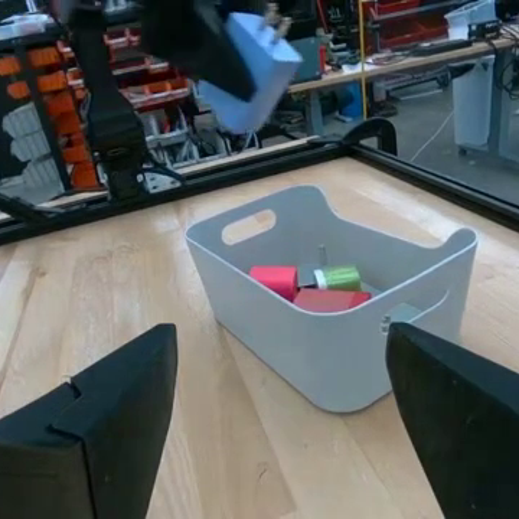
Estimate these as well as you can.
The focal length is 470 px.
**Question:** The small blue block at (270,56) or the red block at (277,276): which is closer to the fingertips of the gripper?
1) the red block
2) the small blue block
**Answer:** 2

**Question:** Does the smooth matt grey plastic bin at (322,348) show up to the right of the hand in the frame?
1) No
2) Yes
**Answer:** 2

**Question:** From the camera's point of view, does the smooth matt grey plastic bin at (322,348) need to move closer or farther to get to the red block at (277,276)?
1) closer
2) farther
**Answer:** 2

